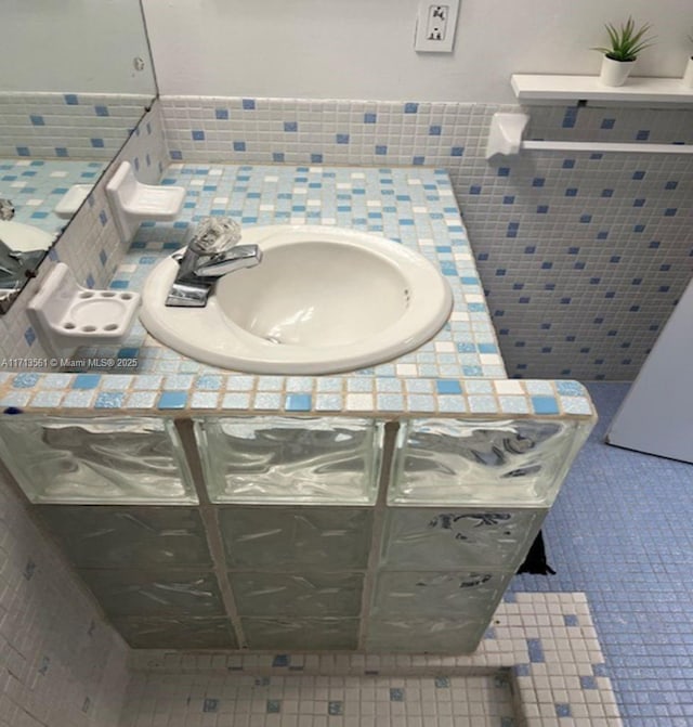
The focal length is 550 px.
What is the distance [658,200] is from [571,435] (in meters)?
1.08

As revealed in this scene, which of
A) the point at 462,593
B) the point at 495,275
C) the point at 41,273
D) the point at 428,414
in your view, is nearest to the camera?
the point at 428,414

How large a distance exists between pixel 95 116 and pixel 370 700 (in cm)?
135

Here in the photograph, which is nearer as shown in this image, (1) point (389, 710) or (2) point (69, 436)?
(2) point (69, 436)

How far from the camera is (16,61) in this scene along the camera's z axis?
2.93 ft

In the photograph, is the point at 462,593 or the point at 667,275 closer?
the point at 462,593

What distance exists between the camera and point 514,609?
1.35 meters

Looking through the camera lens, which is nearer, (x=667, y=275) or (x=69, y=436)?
(x=69, y=436)

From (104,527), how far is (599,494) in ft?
4.59

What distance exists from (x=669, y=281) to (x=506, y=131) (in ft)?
2.54

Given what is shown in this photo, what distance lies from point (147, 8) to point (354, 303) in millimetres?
737

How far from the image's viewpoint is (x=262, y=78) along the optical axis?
1.22 m

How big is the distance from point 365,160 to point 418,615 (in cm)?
102

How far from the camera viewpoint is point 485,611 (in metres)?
1.09

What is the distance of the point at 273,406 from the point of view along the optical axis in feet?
2.06

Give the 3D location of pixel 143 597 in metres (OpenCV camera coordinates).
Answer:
(-0.38, 0.44, 1.03)

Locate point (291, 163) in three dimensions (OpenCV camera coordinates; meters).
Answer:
(-0.13, -0.48, 1.33)

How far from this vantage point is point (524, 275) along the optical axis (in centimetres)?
164

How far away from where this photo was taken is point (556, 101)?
127 centimetres

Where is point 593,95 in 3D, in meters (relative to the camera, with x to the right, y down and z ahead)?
(0.53, -0.57, 1.18)

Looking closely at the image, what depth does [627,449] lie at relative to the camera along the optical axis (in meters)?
1.78

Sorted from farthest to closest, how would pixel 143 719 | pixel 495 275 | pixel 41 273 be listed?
pixel 495 275 > pixel 143 719 > pixel 41 273

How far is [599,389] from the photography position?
6.49ft
